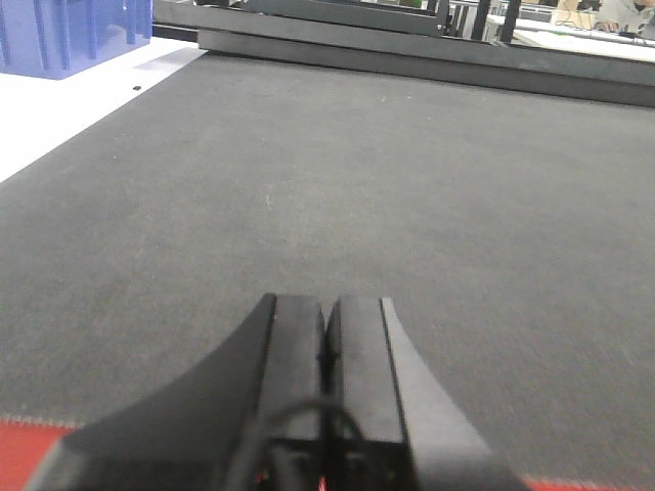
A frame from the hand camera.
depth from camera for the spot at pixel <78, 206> About 426 mm.
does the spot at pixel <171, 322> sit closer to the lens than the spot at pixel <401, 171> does yes
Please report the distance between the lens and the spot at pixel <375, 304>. It's 112 mm away.
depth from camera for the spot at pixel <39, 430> Close to 249 mm.
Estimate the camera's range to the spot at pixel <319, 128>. Around 697 mm.
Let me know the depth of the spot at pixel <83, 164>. The spot at pixel <83, 164> sits about 513 mm away.
